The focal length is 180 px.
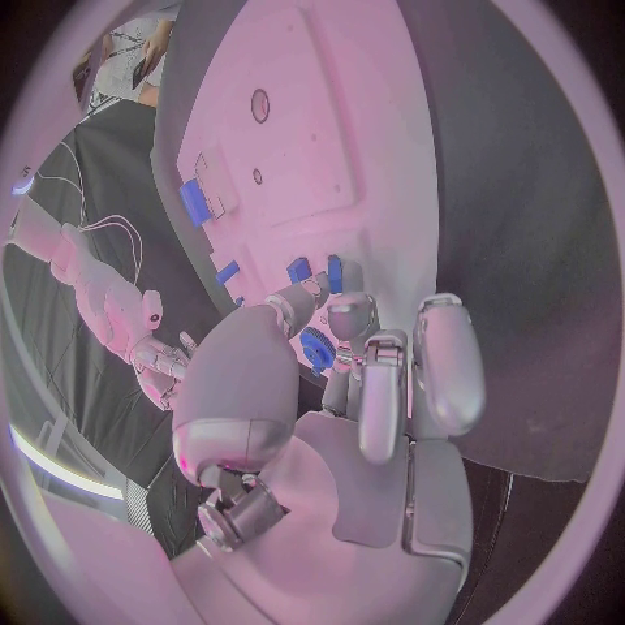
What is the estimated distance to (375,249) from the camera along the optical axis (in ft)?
0.392

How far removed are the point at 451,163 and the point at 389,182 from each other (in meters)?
0.038

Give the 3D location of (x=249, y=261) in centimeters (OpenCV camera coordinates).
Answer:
(-9.6, -6.3, 24.0)

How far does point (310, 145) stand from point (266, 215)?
81 millimetres

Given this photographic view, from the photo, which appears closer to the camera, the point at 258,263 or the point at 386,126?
the point at 386,126

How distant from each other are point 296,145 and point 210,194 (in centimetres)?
15.4

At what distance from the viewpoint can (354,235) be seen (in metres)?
0.118

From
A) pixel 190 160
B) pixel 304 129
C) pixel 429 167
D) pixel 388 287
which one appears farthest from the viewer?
pixel 190 160

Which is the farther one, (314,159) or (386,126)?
(314,159)

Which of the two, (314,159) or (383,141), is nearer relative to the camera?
(383,141)

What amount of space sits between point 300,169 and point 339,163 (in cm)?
3.3

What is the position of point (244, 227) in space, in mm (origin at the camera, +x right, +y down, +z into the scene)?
(-91, -91, 205)

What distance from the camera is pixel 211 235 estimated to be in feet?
0.954

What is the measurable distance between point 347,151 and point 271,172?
70 millimetres

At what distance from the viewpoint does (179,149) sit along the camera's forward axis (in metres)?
0.204

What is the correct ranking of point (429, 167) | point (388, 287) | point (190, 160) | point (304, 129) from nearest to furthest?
point (429, 167)
point (304, 129)
point (388, 287)
point (190, 160)

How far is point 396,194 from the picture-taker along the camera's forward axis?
9.0cm

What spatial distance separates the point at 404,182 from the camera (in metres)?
0.084

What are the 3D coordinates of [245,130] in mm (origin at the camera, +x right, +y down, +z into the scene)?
(-62, -132, 117)

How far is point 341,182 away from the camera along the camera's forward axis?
0.328 feet

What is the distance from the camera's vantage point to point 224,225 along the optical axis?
0.784 ft

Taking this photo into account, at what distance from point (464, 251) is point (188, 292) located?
1324mm

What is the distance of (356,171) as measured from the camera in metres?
0.095
